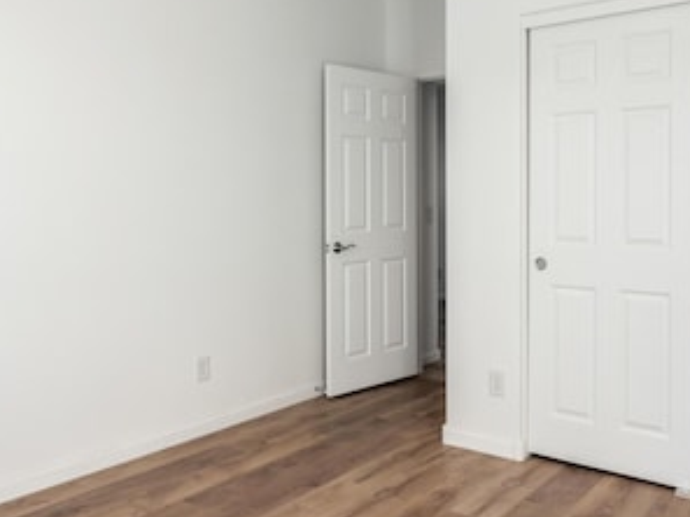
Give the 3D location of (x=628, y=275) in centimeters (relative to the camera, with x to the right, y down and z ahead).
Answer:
(125, 8, 295)

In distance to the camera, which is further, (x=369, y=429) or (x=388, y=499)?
(x=369, y=429)

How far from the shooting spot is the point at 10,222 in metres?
3.10

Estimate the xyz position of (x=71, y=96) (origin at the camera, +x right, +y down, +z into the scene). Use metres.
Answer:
(-1.21, -0.74, 3.26)

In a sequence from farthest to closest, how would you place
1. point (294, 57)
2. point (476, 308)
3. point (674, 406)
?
point (294, 57), point (476, 308), point (674, 406)

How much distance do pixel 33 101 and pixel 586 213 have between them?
2.47 meters

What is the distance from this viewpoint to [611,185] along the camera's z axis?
2.97 metres

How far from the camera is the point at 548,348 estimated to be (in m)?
3.24

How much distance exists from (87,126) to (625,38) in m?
2.47

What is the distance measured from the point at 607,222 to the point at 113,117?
7.72ft

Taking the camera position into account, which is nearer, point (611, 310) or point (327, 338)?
point (611, 310)

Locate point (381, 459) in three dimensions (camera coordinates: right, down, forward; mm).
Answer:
(192, 946, 3401)

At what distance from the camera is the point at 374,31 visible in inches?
188

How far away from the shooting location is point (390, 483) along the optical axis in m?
3.12

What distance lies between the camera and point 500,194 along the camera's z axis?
3281 millimetres

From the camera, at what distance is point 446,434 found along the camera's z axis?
11.7ft

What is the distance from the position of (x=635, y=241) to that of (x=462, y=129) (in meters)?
1.00

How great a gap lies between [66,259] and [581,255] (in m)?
2.32

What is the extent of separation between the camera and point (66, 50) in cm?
323

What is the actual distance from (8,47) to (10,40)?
1.3 inches

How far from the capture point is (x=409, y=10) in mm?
4779

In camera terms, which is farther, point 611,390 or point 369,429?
point 369,429

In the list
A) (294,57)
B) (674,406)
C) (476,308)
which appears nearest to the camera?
(674,406)
